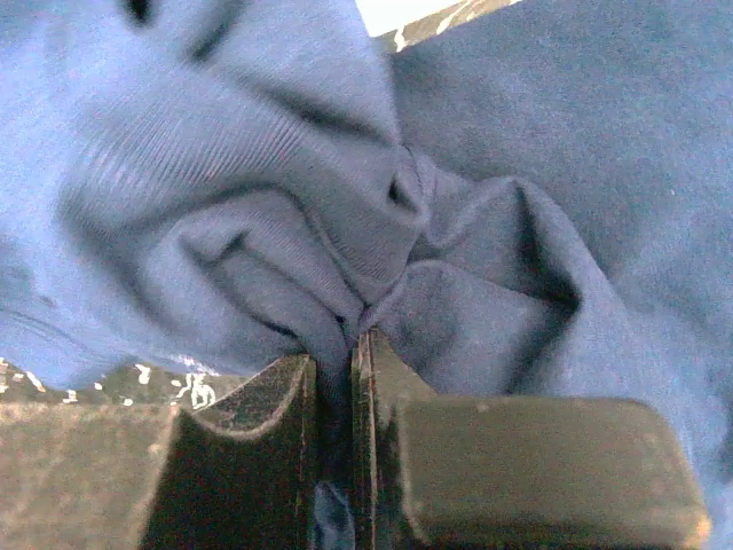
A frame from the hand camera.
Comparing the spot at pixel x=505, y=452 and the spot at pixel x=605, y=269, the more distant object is the spot at pixel x=605, y=269.
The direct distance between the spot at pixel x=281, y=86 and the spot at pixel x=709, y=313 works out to 15cm.
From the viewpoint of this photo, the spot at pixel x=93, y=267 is 12cm away.
